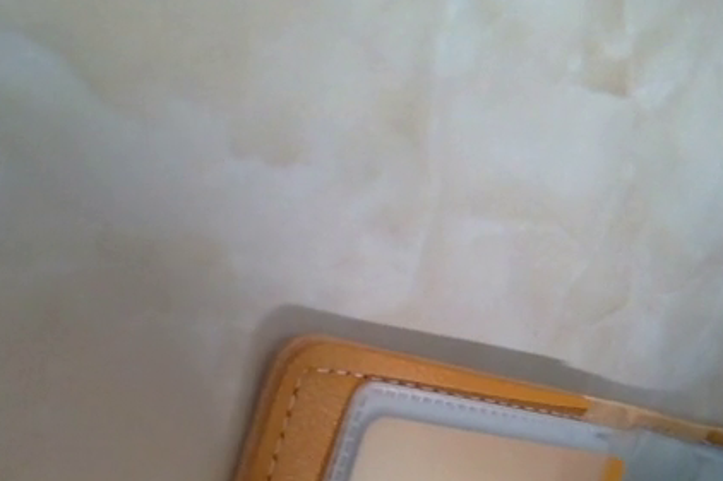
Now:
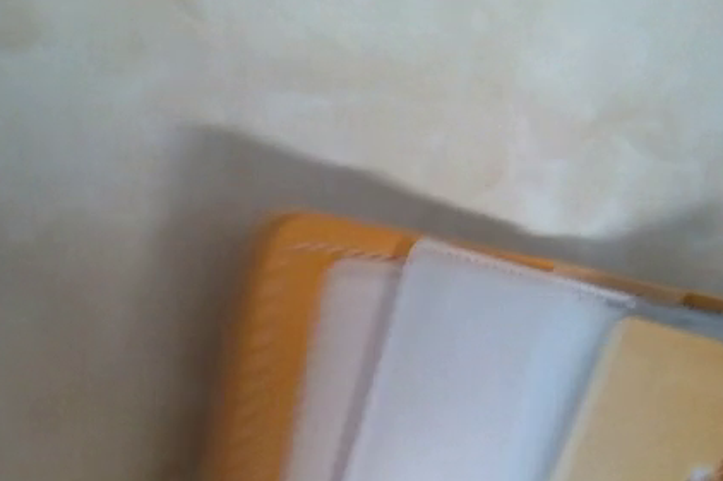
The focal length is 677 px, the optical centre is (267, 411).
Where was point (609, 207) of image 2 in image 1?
[701, 337]
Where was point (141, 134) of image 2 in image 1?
[359, 245]
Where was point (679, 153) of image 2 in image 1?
out of view
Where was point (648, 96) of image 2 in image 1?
out of view
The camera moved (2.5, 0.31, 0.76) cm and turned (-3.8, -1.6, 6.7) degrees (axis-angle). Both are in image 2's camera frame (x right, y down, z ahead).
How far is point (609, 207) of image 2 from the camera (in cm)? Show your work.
In image 1: (701, 337)
Lens distortion: small
Without the rotation = (701, 337) rotated by (3.8, 1.6, -6.7) degrees = (719, 236)
Parallax in x = 719 - 609 = 110 px
Pixels from centre = 719 - 267 = 452 px
Depth = (focal length * move right - pixels from centre * move ahead) / parallax = (677 * 2.5 - 452 * 0.76) / 110 = (1692.5 - 343.52) / 110 = 1348.98 / 110 = 12.3 cm
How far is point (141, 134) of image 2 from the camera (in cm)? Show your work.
In image 1: (359, 245)
Lens distortion: small
Without the rotation = (359, 245) rotated by (3.8, 1.6, -6.7) degrees = (357, 185)
Parallax in x = 357 - 141 = 216 px
Pixels from centre = 357 - 267 = 90 px
Depth = (focal length * move right - pixels from centre * move ahead) / parallax = (677 * 2.5 - 90 * 0.76) / 216 = (1692.5 - 68.4) / 216 = 1624.1 / 216 = 7.5 cm
